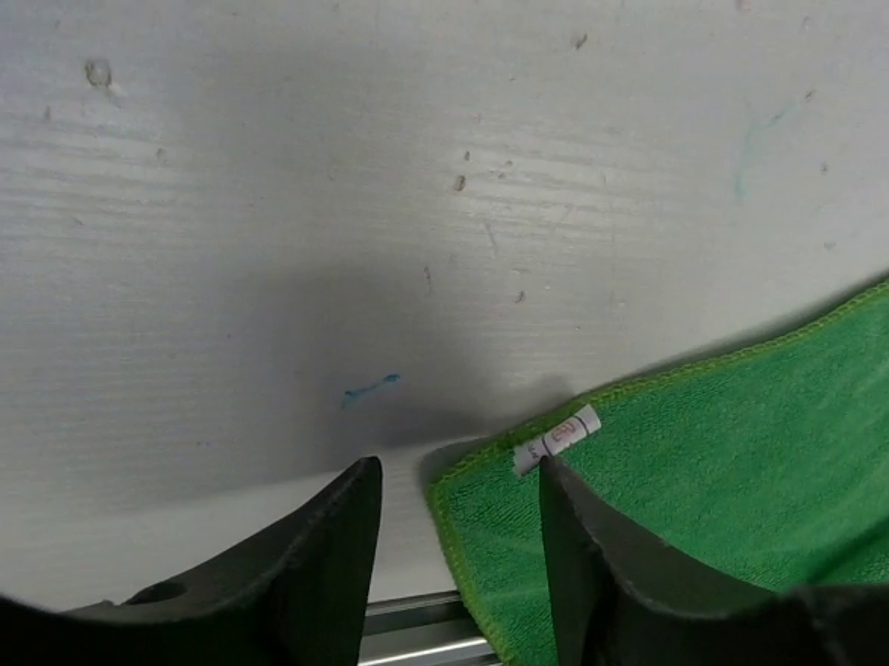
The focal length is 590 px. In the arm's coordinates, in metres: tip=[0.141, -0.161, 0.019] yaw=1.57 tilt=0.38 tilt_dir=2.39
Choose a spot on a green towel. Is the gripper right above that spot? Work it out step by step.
Green towel: pixel (798, 457)
Spot straight below the gripper: (451, 435)
Error right in the image ≈ 0.122 m
Error up in the image ≈ -0.034 m
Image right, in the arm's axes = (cos(yaw), sin(yaw)) = (cos(1.57), sin(1.57)) = (0.001, 1.000)
Image up, in the arm's axes = (-sin(yaw), cos(yaw)) = (-1.000, 0.001)
Move = error right × image right + error up × image up = 0.122 × (0.001, 1.000) + (-0.034) × (-1.000, 0.001) = (0.034, 0.122) m
New position = tip + move = (0.141, -0.161) + (0.034, 0.122) = (0.175, -0.039) m
Length of the move = √(0.034² + 0.122²) = 0.127 m
Lined up (within 0.02 m)? 0.127 ≥ 0.02, so no
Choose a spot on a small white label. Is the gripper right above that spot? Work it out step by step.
Small white label: pixel (583, 423)
Spot straight below the gripper: (451, 435)
Error right in the image ≈ 0.037 m
Error up in the image ≈ 0.000 m
Image right, in the arm's axes = (cos(yaw), sin(yaw)) = (cos(1.57), sin(1.57)) = (0.001, 1.000)
Image up, in the arm's axes = (-sin(yaw), cos(yaw)) = (-1.000, 0.001)
Move = error right × image right + error up × image up = 0.037 × (0.001, 1.000) + 0.000 × (-1.000, 0.001) = (0.000, 0.037) m
New position = tip + move = (0.141, -0.161) + (0.000, 0.037) = (0.141, -0.124) m
Length of the move = √(0.000² + 0.037²) = 0.037 m
Lined up (within 0.02 m)? 0.037 ≥ 0.02, so no
